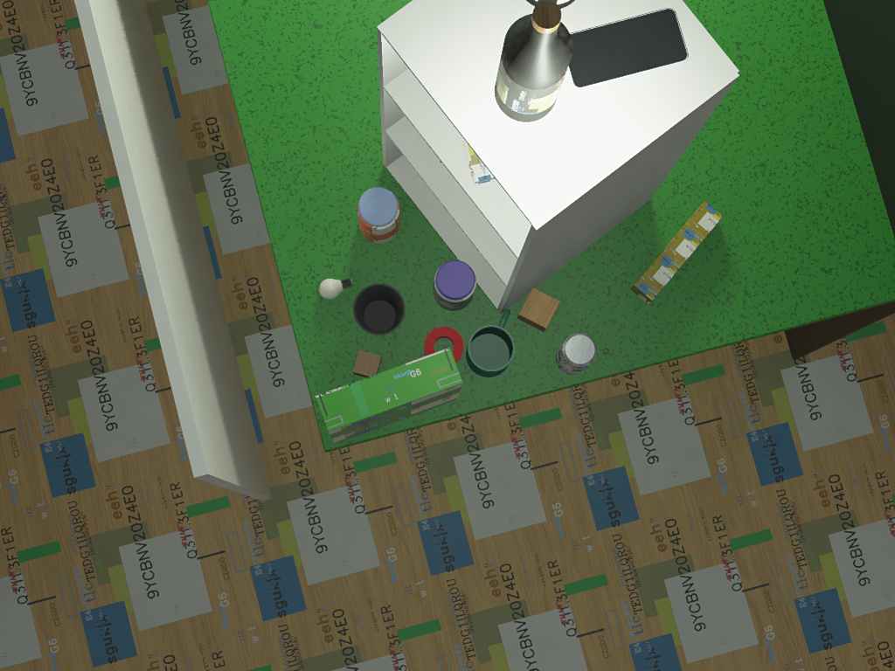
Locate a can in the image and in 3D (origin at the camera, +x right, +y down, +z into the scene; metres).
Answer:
[576, 353], at (0.198, 0.027, 2.658)

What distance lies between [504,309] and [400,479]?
3.098 feet

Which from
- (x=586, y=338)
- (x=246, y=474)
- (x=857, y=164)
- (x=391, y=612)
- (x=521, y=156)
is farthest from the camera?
(x=391, y=612)

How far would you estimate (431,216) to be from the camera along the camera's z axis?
9.204ft

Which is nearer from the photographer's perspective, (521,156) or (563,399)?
(521,156)

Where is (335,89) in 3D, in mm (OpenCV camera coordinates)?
(-184, -402, 2836)

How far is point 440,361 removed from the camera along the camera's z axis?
2496 mm

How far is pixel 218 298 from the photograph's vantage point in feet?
11.75

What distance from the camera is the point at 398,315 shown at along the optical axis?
2762mm

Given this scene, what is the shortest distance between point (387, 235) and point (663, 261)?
0.44 m

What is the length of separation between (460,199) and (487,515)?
4.005ft

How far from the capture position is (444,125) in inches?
91.28

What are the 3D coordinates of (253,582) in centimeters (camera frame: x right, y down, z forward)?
(-40.2, 51.3, 360.2)

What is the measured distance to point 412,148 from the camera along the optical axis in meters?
2.57

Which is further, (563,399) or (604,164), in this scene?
(563,399)

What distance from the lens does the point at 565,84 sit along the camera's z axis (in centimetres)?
207.6

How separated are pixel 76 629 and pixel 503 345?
130.7cm

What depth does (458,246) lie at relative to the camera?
2800 mm
